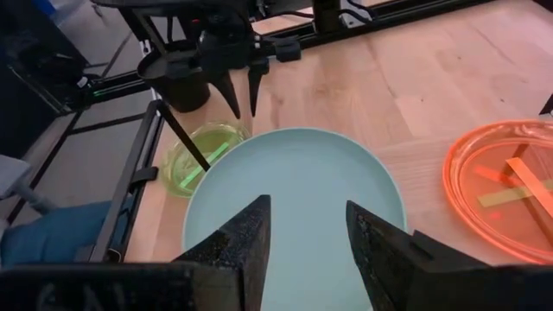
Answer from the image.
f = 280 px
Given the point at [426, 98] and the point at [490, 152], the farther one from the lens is the point at [426, 98].
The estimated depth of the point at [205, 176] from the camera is 28.1 cm.
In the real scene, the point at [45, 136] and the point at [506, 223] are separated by 300.8 cm, point to point.
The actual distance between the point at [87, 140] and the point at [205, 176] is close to 231.1 cm.
